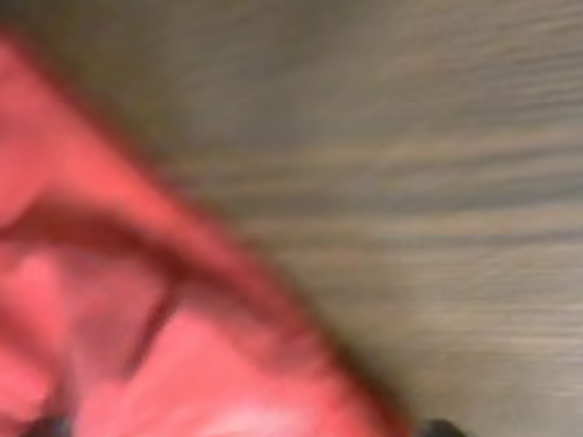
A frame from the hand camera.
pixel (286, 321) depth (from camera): 0.188 m.
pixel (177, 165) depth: 0.196 m.
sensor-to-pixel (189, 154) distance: 0.193 m.
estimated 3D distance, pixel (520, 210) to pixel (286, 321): 0.069 m.
